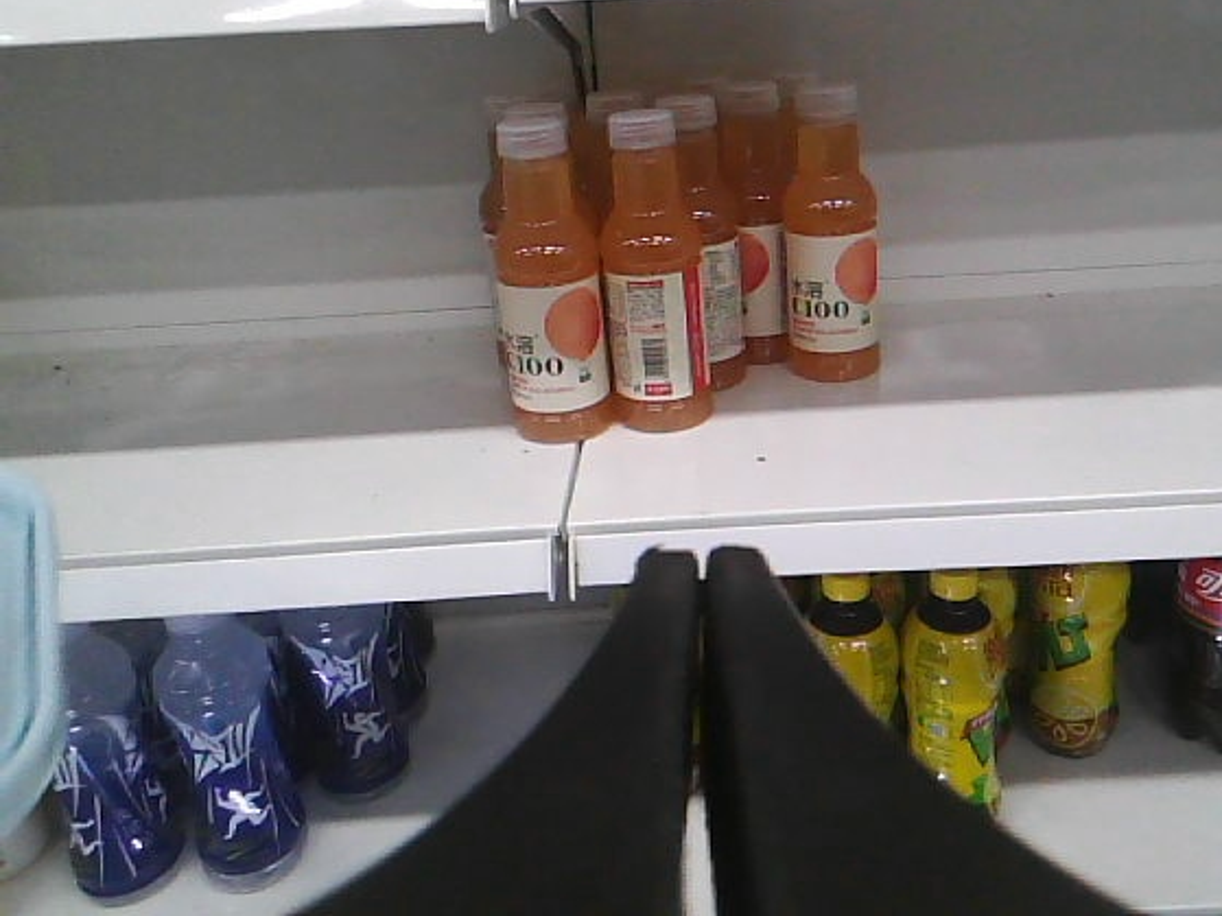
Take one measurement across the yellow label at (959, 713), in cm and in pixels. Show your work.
Physical span ≈ 5.4 cm
Edge pixels: (910, 713), (995, 713)
Span in pixels = 995 - 910 = 85 px
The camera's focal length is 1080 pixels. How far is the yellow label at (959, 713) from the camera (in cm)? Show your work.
Distance from the camera = focal length · physical span / span in pixels = 1080 · 5.4 / 85 = 68.6 cm
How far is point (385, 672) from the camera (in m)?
0.820
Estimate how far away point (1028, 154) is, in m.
0.855
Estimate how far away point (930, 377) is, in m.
0.744
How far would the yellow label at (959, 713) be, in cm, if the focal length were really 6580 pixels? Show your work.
Distance from the camera = focal length · physical span / span in pixels = 6580 · 5.4 / 85 = 418.0 cm
